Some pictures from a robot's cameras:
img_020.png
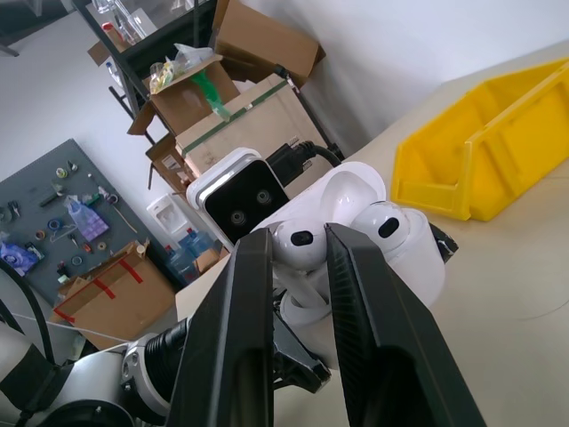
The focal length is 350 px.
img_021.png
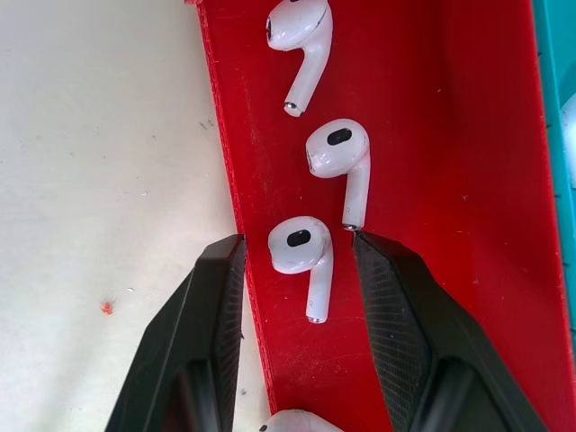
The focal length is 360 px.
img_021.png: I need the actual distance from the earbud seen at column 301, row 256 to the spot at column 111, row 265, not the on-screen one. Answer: 0.071 m
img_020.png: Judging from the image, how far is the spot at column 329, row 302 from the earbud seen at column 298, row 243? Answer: 0.024 m
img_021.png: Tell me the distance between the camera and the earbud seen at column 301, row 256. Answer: 0.103 m
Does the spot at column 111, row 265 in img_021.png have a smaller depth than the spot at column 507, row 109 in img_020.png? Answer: yep
